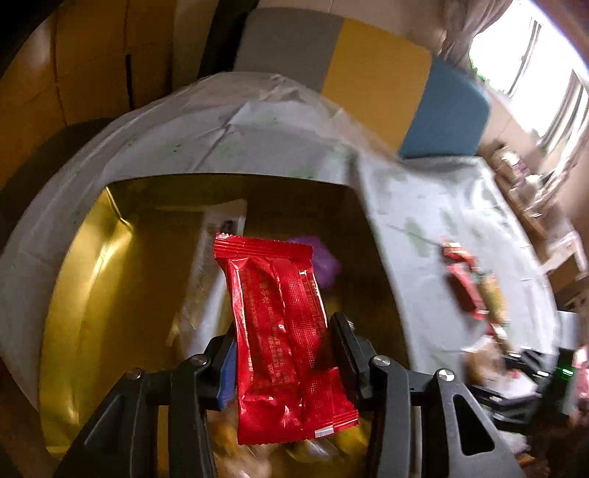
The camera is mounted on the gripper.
1. Compute the depth of the spot at (249, 72) in camera coordinates. (in cm) Digits only.
64
2. Any red snack packet in view?
yes
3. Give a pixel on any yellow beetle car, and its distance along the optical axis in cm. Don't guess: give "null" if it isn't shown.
null
